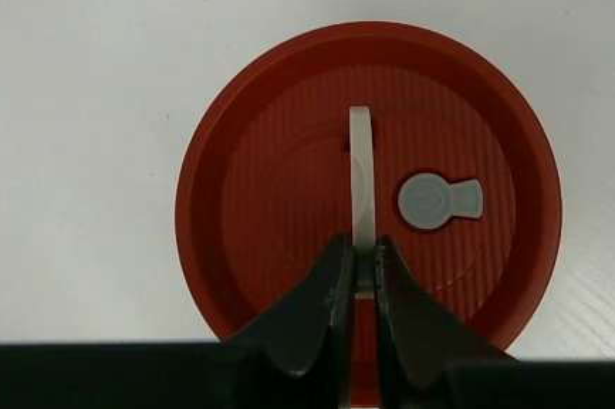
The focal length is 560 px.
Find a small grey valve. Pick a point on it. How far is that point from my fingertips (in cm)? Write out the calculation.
Where the fingertips would meet: pixel (361, 250), depth ≈ 14.9 cm
Small grey valve: pixel (431, 199), depth ≈ 16.1 cm
Ahead = object depth - fingertip depth = 16.1 - 14.9 = 1.2 cm
Right of the fingertips ≈ 2.0 cm
Down from the fingertips ≈ -1.3 cm
Total distance = sqrt(ahead^2 + right^2 + down^2) = sqrt(1.2^2 + 2.0^2 + (-1.3)^2) = 2.7 cm
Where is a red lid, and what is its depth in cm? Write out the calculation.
Pixel: (263, 188)
Edge pixels: (181, 175), (558, 189)
Span in pixels = sqrt((558 - 181)^2 + (189 - 175)^2) = 377 px
True span ≈ 11.1 cm
Distance from the camera = focal length * true span / span in pixels = 560 * 11.1 / 377 = 16.5 cm
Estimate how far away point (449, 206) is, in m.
0.160
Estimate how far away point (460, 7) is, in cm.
23.5
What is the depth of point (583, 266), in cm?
21.8
